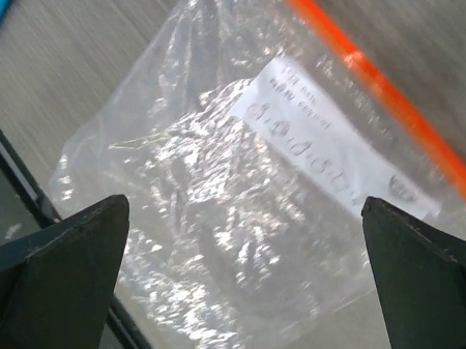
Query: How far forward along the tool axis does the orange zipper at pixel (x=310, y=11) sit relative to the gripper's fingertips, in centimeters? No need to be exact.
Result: around 15cm
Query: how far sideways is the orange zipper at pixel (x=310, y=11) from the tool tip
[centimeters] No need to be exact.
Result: right 4cm
